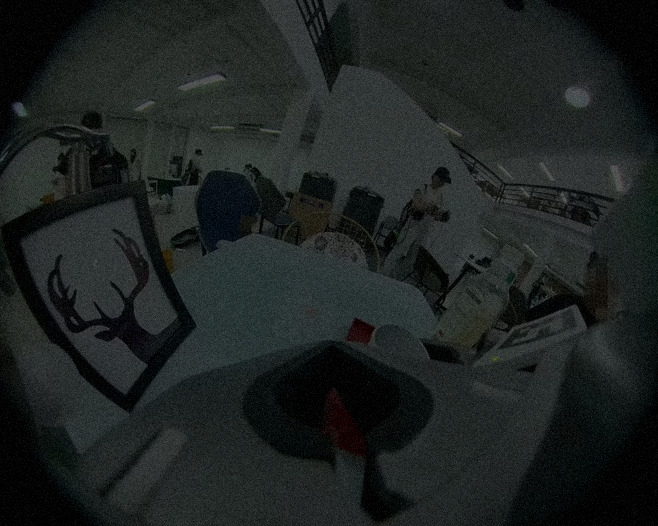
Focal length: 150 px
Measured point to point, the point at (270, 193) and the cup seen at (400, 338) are 1.45m apart.
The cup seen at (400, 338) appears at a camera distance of 0.17m.
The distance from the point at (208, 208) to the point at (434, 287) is 1.94m.
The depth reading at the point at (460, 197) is 2.47m.
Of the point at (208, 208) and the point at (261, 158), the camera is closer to the point at (208, 208).
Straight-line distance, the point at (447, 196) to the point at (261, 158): 5.08m.
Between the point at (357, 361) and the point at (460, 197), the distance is 3.81m.
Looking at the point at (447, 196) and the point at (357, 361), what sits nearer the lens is the point at (357, 361).
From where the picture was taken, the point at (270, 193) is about 1.26m away.
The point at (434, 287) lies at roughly 1.39m from the camera.
